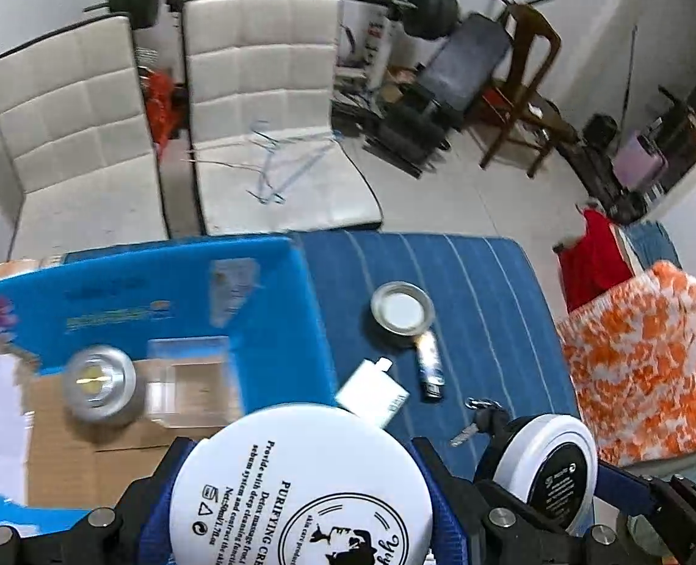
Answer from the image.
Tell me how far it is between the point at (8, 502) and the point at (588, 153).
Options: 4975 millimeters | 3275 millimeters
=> 3275 millimeters
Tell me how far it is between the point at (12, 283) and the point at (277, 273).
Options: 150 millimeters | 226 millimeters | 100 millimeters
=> 226 millimeters
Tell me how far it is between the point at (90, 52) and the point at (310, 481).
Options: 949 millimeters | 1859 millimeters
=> 949 millimeters
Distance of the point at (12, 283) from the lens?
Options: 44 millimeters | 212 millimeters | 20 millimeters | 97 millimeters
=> 212 millimeters
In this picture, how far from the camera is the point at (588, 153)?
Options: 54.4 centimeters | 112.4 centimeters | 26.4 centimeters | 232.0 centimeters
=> 232.0 centimeters
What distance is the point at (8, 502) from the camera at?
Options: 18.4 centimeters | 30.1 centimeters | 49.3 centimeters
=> 18.4 centimeters
